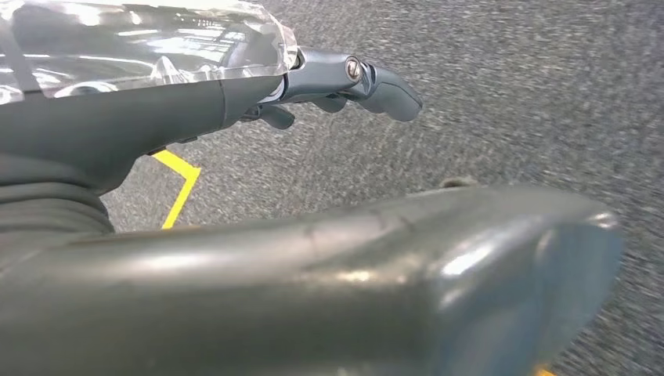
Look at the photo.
### Do you think point x=367, y=119 or point x=592, y=113 is closer to the camera?
point x=592, y=113

### Tell me if the grey floor at pixel x=509, y=94 is nearer to the camera than 30 centimetres. Return a boolean.
false

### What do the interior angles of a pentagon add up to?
The interior angles of a simple pentagon add up to 540 degrees.

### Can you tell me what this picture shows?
It shows a close-up of a robotic hand with grey and metallic fingers above a grey carpeted surface, with a bit of yellow marking visible.

### So which is further, point x=582, y=81 or point x=444, y=42?
point x=444, y=42

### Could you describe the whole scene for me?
A dark grey robotic hand fills much of the view, with one finger blurred and very close to the camera and another reaching out behind it. A clear, shiny plastic-looking piece sits along the top left. Behind the hand is a speckled grey carpet with an angled yellow line on it.

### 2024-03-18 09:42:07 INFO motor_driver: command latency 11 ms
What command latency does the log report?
11 ms

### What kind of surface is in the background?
Speckled grey carpet

